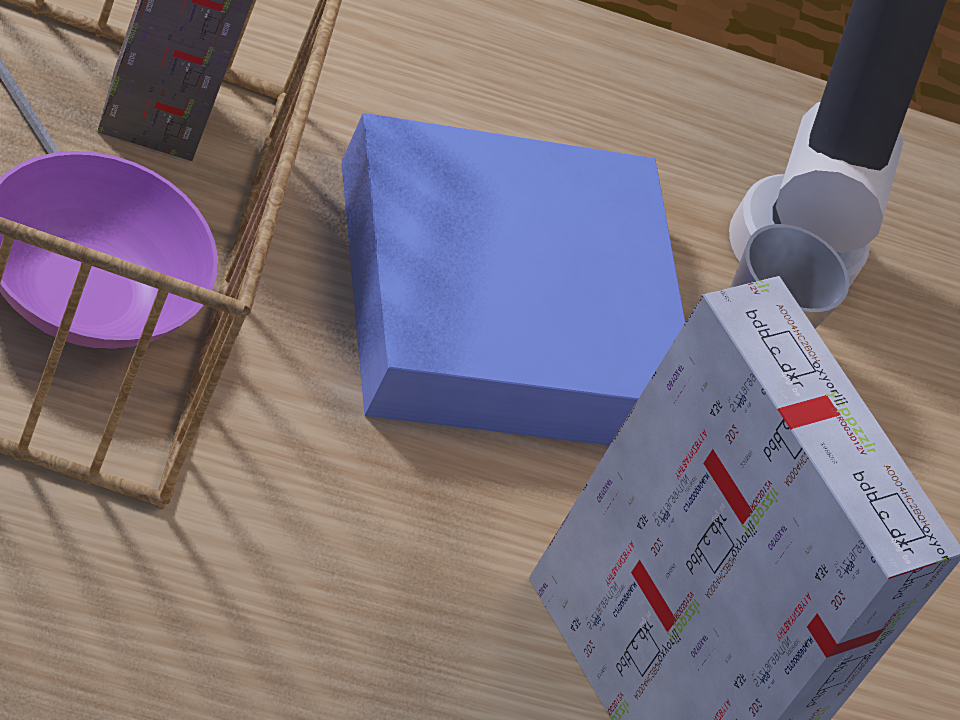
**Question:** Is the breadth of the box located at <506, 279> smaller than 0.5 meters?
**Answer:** yes

